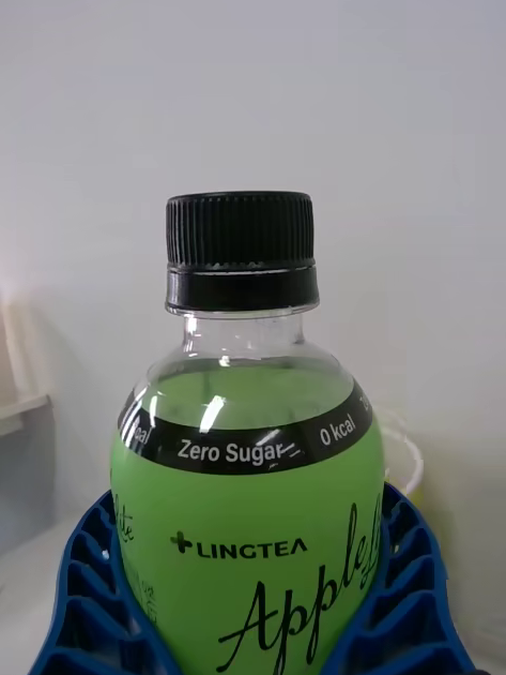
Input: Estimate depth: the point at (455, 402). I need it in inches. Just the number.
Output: 13.9
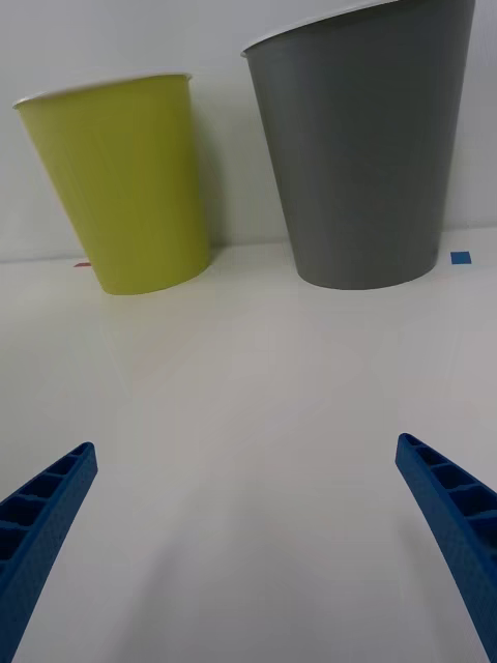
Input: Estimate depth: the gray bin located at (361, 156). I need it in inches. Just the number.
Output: 13.6
